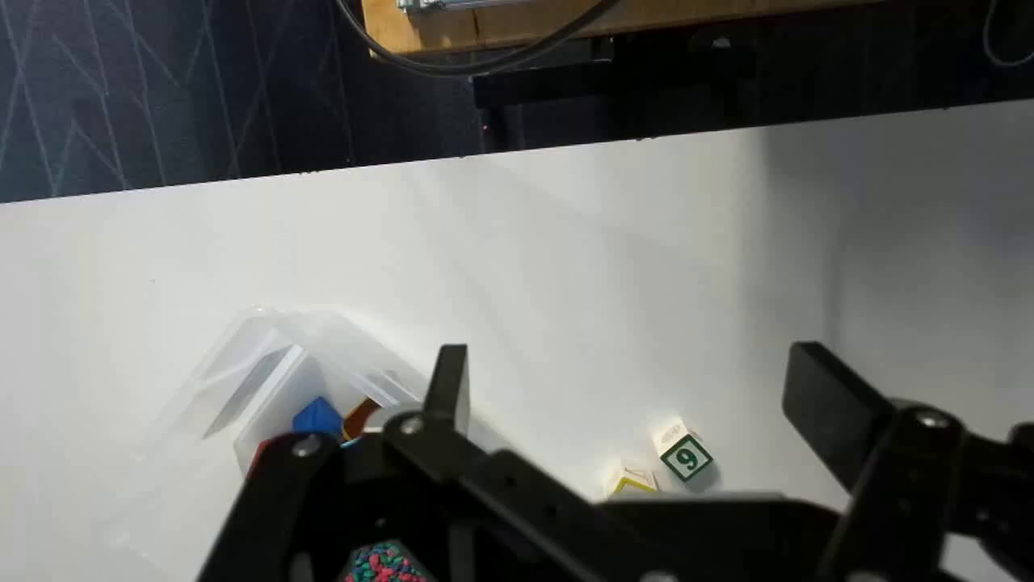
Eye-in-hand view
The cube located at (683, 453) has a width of 33mm.
